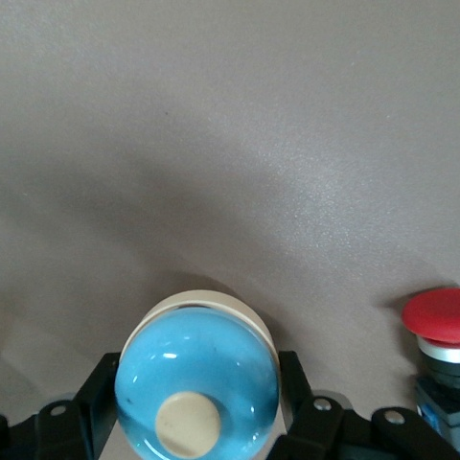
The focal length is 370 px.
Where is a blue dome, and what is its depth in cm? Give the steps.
Pixel: (195, 349)
Opposite edges: (115, 383), (277, 383)
Size in pixels = 277 - 115 = 162 px
Physical size ≈ 5.5 cm
Distance from the camera = focal length × physical size / size in pixels = 370 × 5.5 / 162 = 12.6 cm
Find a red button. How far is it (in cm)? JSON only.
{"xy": [455, 315], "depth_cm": 13.7}
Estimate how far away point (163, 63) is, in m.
0.154
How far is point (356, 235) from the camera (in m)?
0.160
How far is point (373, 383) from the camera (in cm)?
16.7
